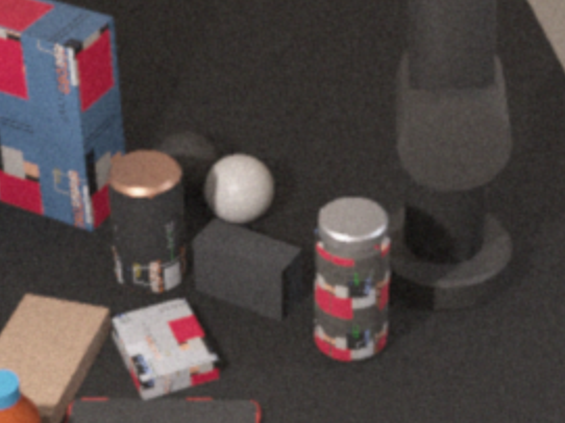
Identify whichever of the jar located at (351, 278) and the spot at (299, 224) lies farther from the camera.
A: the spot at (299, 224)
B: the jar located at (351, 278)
A

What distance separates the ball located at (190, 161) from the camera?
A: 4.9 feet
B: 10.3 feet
A

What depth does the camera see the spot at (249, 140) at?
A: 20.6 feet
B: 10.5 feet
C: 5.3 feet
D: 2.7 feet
C

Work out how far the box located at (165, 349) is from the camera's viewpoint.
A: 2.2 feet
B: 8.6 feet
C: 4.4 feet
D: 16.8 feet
C

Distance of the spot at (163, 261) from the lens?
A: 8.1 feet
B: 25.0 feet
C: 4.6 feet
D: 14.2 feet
C

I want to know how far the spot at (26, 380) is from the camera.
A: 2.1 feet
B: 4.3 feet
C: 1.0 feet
B

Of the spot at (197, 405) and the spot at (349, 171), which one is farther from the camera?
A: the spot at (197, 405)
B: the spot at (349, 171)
B

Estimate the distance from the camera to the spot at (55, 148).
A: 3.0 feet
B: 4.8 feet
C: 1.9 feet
B

